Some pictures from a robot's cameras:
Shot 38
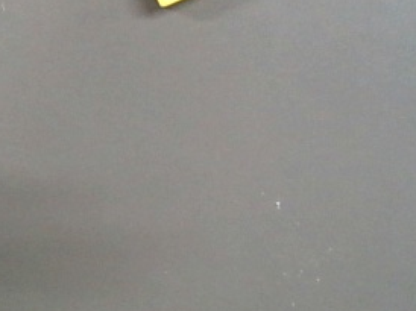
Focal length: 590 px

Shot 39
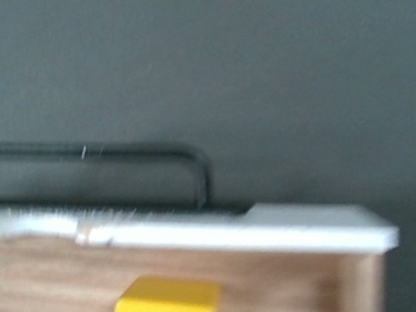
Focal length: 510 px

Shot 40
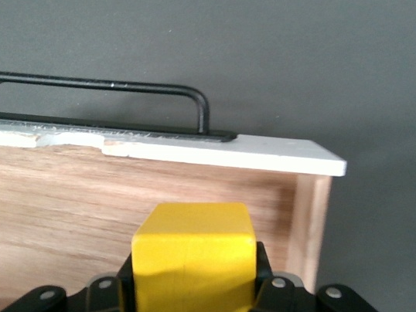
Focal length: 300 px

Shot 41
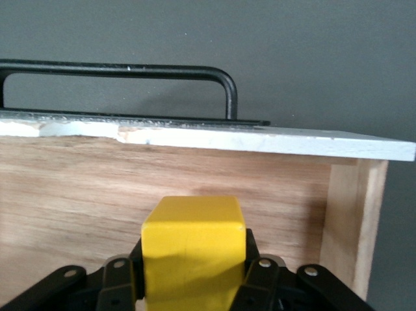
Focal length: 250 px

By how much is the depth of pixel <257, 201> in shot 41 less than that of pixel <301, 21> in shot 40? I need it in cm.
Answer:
12.8 centimetres.
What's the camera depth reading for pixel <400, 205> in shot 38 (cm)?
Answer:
58.4 centimetres.
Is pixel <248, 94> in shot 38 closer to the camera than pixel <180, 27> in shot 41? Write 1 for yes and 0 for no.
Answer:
0
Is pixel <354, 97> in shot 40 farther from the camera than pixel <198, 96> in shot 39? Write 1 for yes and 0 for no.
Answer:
0
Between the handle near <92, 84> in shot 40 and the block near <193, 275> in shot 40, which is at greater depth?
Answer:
The handle.
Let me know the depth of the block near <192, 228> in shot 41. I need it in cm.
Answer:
11.7 centimetres.
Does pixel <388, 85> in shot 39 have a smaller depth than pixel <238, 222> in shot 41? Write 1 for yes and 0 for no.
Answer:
0
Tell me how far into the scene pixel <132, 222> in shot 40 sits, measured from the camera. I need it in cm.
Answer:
25.7 centimetres.
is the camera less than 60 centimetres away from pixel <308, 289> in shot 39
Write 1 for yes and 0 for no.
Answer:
1
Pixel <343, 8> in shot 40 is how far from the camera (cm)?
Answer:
31.4 centimetres.
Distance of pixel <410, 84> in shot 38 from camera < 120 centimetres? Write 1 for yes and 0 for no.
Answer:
1
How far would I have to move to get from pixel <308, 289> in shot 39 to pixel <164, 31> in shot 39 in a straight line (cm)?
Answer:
22.7 centimetres.
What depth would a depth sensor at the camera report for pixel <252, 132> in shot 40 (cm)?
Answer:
35.3 centimetres.
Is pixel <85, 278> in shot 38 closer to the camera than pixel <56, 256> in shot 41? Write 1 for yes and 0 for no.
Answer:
0
